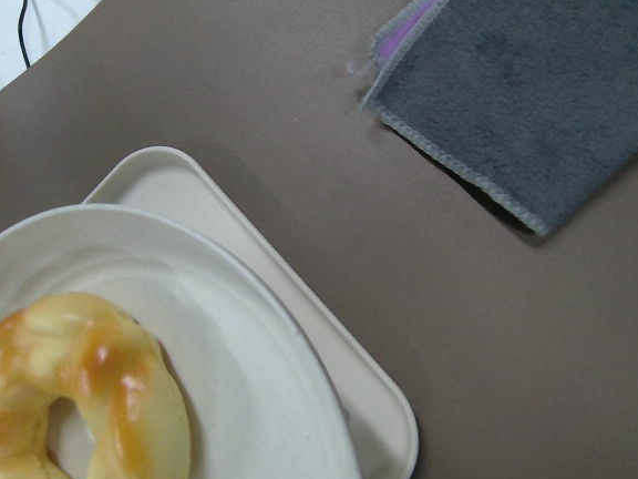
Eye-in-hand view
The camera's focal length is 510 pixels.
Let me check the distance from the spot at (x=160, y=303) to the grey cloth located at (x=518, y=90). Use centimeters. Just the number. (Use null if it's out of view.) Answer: 18.5
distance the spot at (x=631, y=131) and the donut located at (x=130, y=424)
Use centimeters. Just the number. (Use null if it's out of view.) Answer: 23.7
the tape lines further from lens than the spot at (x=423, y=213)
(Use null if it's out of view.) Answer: null
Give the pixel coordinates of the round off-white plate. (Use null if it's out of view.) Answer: (x=240, y=345)
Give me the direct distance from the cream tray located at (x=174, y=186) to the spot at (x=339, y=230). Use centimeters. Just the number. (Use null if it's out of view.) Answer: 9.8
